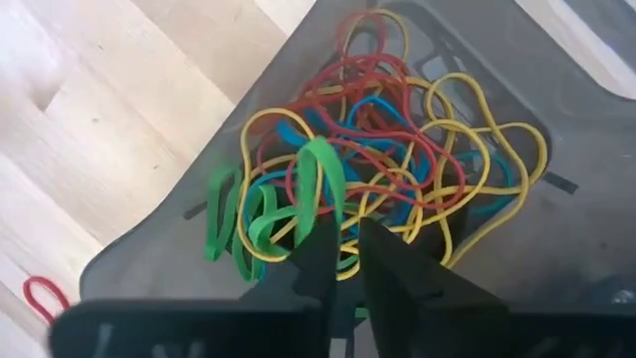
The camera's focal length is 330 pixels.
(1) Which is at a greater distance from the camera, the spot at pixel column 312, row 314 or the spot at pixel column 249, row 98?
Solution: the spot at pixel column 249, row 98
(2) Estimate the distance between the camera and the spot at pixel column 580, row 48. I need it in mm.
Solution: 146 mm
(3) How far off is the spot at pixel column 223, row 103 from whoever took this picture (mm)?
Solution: 183 mm
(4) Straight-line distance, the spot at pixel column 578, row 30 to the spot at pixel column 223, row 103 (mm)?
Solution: 176 mm
